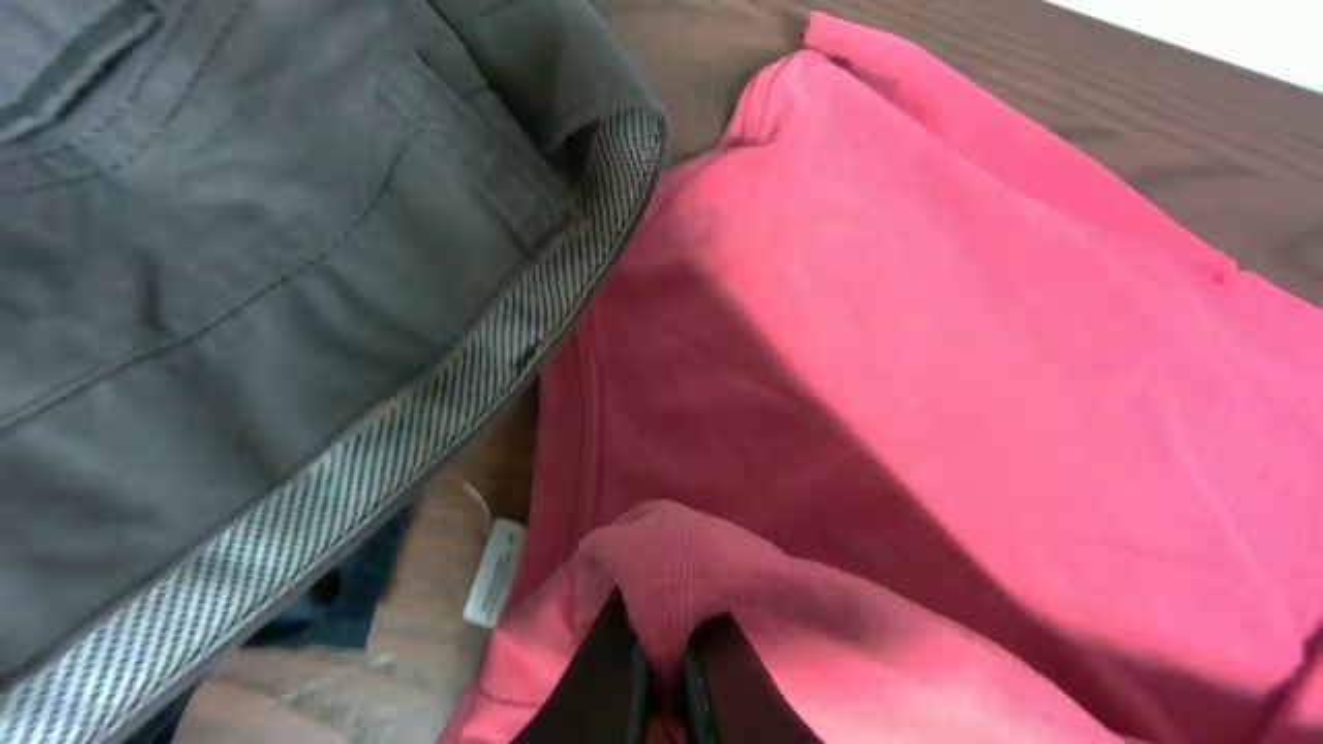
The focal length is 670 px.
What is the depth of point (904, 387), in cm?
26.5
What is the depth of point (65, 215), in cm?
12.9
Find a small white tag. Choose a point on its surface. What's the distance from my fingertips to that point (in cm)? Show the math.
Where the fingertips would meet: at (661, 610), depth ~ 9.5 cm
Small white tag: at (503, 550), depth ~ 21.7 cm
Forward = object depth - fingertip depth = 21.7 - 9.5 = 12.2 cm
Right of the fingertips ~ -5.2 cm
Down from the fingertips ~ 2.4 cm
Total distance = sqrt(forward**2 + right**2 + down**2) = sqrt(12.2**2 + (-5.2)**2 + 2.4**2) = 13.5 cm
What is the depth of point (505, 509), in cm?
22.0
